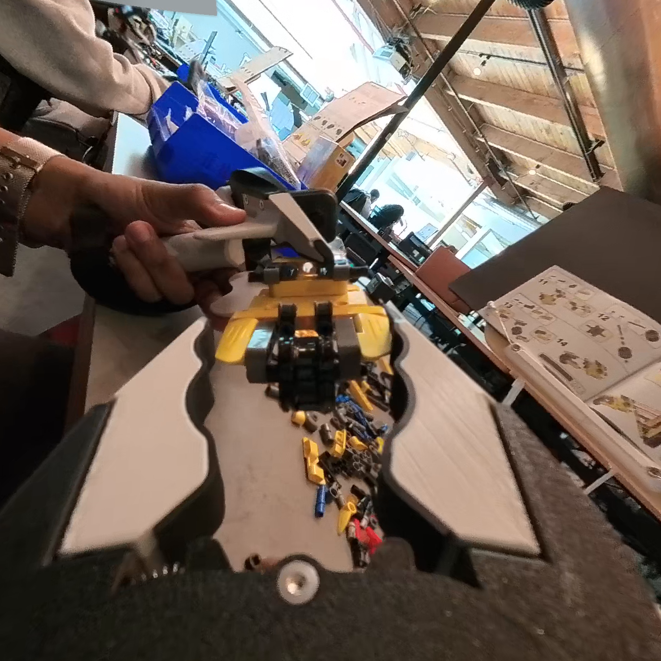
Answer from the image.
The camera's distance to the point at (602, 211) comes out to 59.5 centimeters.
In this image, the point at (660, 32) is behind the point at (259, 118) by roughly 215.1 centimeters.
The depth gap between the point at (576, 321) and the farther point at (581, 137) is 429.1 centimeters.
Relative to the camera, the point at (641, 5) sits at a depth of 255.3 centimeters.
The z-distance from the camera to the point at (405, 347) is 11.8 centimeters.
